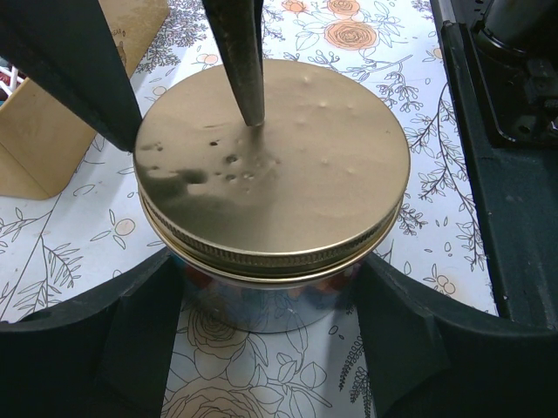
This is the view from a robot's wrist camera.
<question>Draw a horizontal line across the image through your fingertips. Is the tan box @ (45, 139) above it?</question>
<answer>yes</answer>
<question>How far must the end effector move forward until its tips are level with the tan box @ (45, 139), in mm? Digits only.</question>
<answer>43</answer>
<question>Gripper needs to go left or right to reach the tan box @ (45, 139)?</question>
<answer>left</answer>
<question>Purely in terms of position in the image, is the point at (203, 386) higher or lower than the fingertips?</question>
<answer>lower</answer>
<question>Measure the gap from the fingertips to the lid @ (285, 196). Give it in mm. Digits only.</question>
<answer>65</answer>
